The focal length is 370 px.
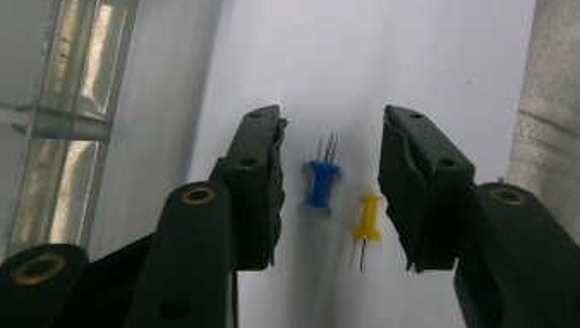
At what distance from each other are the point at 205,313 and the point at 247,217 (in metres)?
0.026

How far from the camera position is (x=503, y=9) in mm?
116

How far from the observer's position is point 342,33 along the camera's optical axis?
0.112 meters

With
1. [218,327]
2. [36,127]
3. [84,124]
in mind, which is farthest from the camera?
[84,124]

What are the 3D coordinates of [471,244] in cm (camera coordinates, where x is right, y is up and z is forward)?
(3.1, -1.4, 6.3)

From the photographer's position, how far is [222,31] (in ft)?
0.360

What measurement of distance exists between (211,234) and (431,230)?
3.9 cm

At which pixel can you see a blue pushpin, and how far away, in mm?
(321, 181), 109 mm

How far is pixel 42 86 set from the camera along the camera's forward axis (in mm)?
68

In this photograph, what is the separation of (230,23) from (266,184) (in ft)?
0.204

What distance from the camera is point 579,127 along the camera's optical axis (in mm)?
153

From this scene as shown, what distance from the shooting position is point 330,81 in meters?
0.113

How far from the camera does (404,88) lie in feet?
0.376

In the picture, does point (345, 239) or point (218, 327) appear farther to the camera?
point (345, 239)

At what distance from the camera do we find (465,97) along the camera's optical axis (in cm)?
11.6

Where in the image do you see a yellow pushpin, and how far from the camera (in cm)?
(366, 220), 11.1 cm

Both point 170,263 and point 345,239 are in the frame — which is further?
point 345,239

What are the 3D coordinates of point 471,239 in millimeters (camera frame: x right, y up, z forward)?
(31, -13, 63)

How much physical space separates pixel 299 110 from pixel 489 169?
6.5 centimetres
